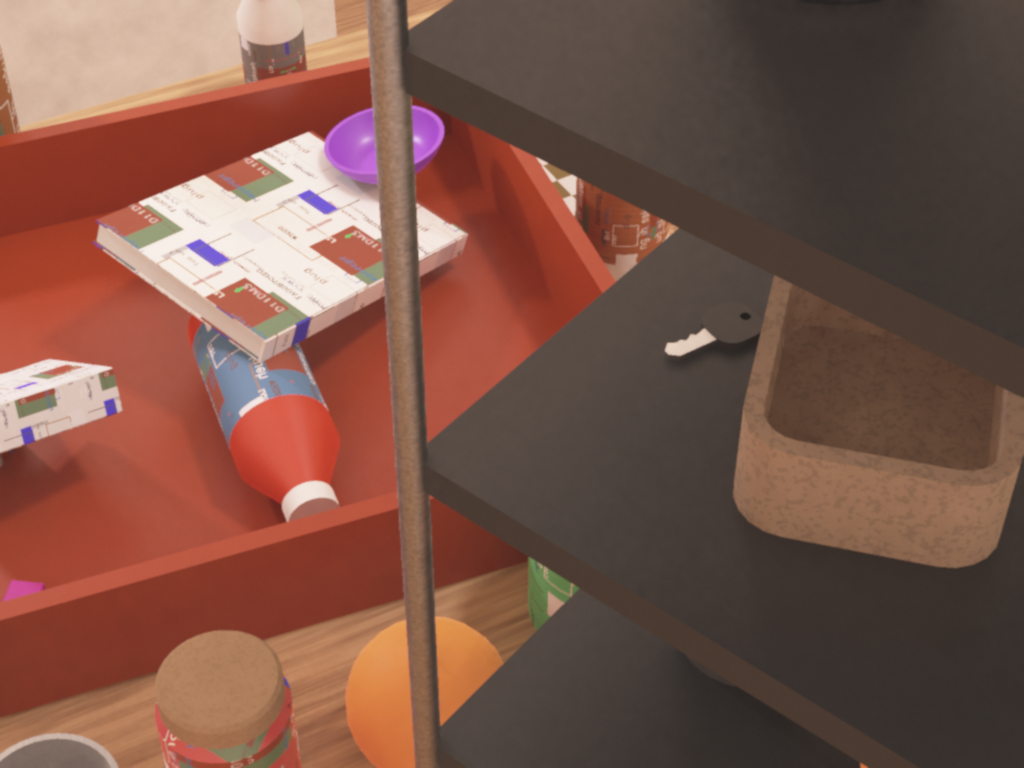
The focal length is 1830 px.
Please tell me the depth of the bottle @ (271,421) as seen from the camera. Reply in plain English. That's 102.2 centimeters.
The point at (77,546) further away than the point at (854,62)? yes
Tell me the distance between the camera and the jar @ (225,705). Reply in plain English. 78.2 centimeters.
Check whether the distance from the camera to the tray @ (874,411) exceeds 30 centimeters. yes
In this image, is the book @ (268,245) over 230 centimeters away from the camera? no
